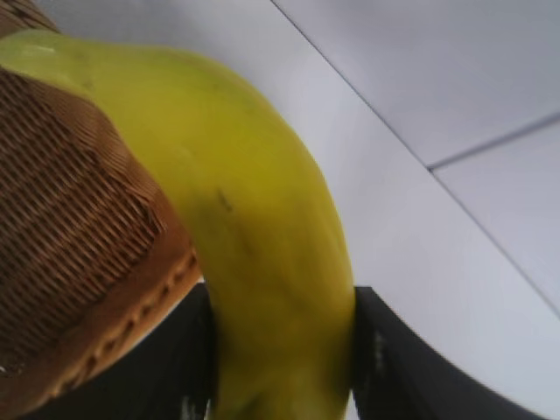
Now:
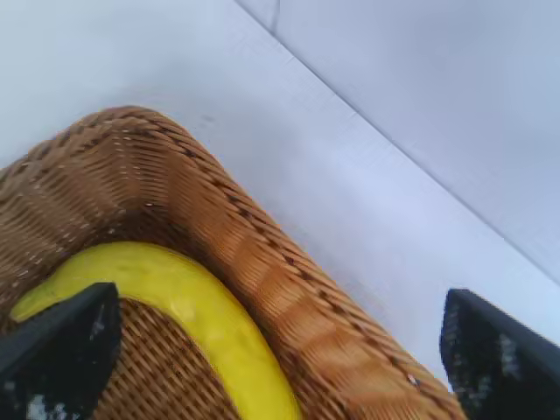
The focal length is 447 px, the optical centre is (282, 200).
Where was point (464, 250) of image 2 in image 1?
[266, 56]
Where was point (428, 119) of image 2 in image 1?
out of view
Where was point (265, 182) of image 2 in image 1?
out of view
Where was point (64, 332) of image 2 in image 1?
on the gripper
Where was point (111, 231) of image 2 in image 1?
out of view
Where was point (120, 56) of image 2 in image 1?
out of view
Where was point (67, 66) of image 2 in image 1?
out of view
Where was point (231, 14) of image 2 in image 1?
out of view
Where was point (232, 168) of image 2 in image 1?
out of view
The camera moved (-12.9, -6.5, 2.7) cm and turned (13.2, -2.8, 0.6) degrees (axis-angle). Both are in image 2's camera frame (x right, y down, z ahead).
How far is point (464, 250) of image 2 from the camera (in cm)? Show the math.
Same point in image 1: (266, 56)
Lens distortion: small
Corrected for the turn = (266, 56) rotated by (-13.2, 2.8, -0.6) degrees = (287, 164)
Parallax in x = 287 - 464 = -177 px
Pixels from centre = 287 - 282 = 5 px
Depth = (focal length × move right - pixels from centre × move ahead) / parallax = (447 × (-12.9) - 5 × 2.7) / (-177) = (-5766.3 - 13.5) / (-177) = -5779.8 / (-177) = 32.7 cm
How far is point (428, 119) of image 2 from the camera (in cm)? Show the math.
Same point in image 1: out of view, so can't triangulate
Depth ≈ 32.6 cm
